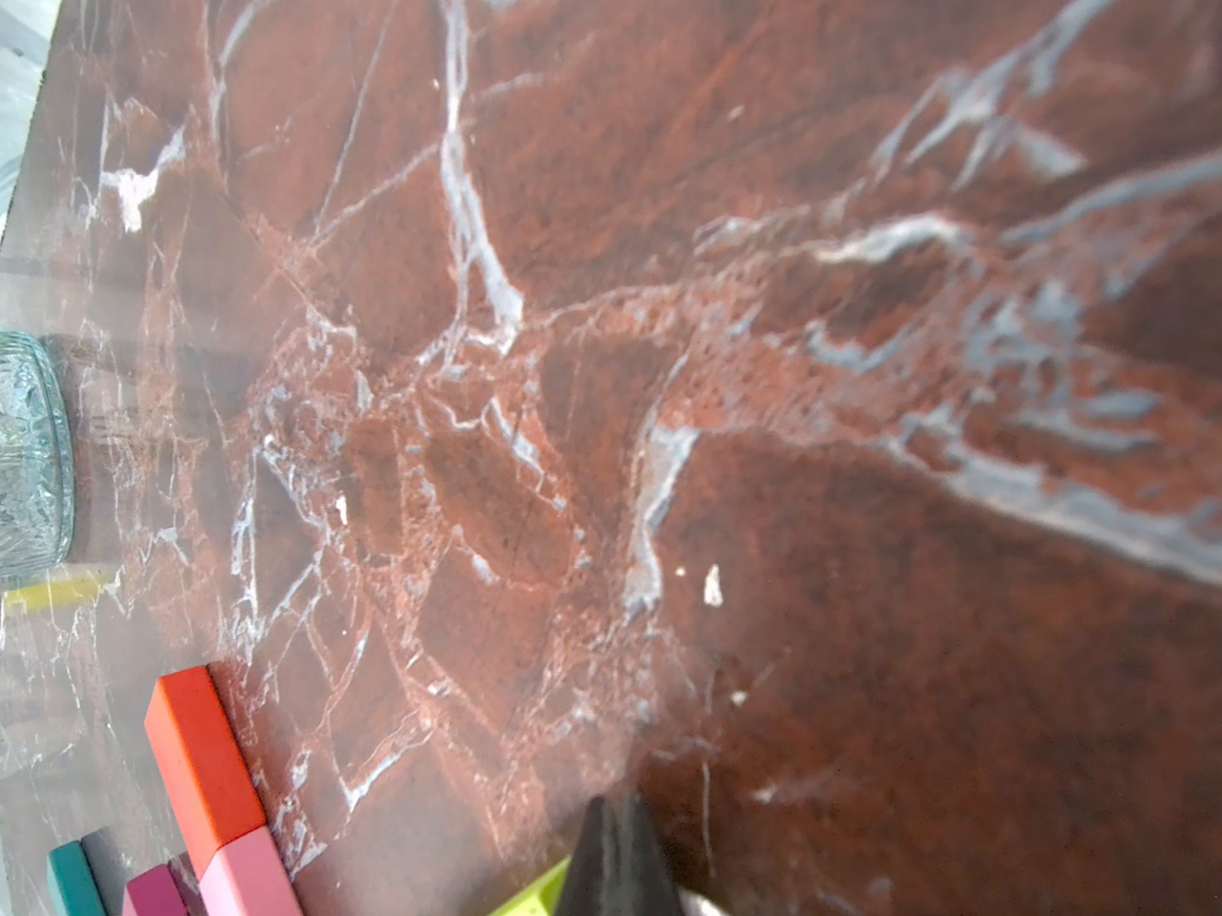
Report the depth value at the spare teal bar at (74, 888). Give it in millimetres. 334 millimetres
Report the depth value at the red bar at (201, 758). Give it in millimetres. 186 millimetres
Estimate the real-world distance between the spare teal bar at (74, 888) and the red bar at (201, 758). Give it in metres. 0.274 metres
